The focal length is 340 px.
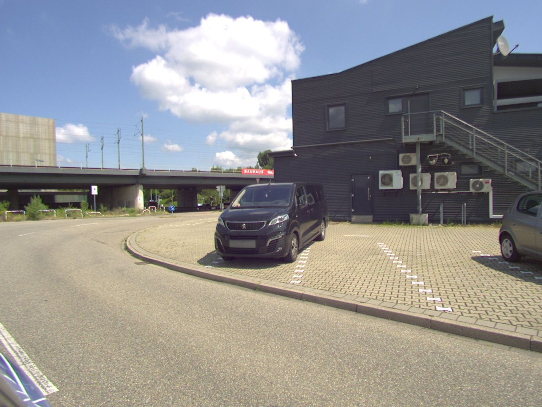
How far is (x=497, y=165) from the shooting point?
13.1 metres

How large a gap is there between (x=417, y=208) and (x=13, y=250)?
16009mm

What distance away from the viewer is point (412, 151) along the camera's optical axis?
15.5 m

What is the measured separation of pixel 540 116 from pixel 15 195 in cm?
7497

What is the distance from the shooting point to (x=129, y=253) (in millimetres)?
10826

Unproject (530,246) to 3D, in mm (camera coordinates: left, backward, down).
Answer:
(-5031, -6398, 805)

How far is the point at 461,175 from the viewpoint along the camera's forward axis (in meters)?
14.8

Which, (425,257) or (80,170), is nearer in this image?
(425,257)

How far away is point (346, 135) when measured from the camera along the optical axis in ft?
55.0

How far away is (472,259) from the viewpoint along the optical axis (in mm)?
7233

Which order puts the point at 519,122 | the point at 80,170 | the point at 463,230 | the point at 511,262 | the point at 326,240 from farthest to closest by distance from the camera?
the point at 80,170 > the point at 519,122 > the point at 463,230 > the point at 326,240 > the point at 511,262

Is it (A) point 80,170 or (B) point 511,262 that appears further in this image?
(A) point 80,170

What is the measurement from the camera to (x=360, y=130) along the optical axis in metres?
16.5

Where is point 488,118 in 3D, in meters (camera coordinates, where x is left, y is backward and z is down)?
(-9.37, -14.25, -3.55)

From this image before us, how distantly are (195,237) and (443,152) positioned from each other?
1107cm

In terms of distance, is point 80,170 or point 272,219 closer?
point 272,219

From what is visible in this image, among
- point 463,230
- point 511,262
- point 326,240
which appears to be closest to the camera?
point 511,262

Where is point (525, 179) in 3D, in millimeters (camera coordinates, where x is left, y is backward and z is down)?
(-9803, -12713, -875)

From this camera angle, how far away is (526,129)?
1379 cm

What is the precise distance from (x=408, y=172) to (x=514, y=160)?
4196mm

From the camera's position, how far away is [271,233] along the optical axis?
290 inches

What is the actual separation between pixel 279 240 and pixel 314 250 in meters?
1.99

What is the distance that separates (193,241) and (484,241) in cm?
917
